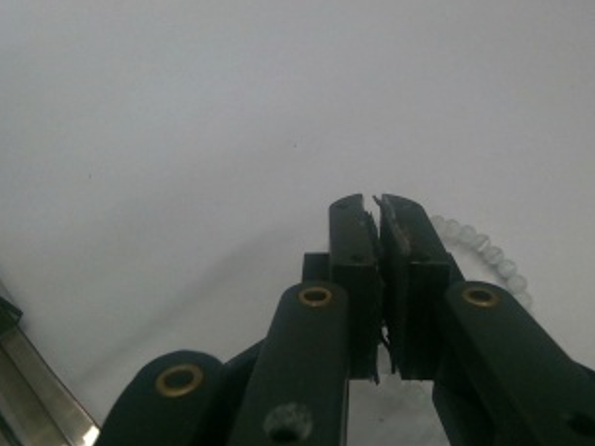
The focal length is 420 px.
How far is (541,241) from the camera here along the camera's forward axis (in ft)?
0.485

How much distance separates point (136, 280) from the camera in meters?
0.134

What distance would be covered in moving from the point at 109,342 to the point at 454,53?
200 millimetres

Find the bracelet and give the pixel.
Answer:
(485, 256)

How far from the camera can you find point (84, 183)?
15.4 centimetres

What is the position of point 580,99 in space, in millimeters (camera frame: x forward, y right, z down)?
(195, 138, -60)

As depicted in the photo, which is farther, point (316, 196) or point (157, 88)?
point (157, 88)

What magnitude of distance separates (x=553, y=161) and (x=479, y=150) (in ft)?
0.106

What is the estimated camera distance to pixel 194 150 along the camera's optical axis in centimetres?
16.5

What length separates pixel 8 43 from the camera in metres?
0.195

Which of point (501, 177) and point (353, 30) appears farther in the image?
point (353, 30)

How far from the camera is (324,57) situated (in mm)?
201

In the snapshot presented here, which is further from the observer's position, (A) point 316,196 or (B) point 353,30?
(B) point 353,30

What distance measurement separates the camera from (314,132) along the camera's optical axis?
6.80 inches

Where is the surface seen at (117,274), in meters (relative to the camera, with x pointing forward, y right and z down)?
(0.135, -0.056, 0.016)

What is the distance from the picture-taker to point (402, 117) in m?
0.180

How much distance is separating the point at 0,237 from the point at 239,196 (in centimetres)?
7.6

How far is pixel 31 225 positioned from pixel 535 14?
0.276 m
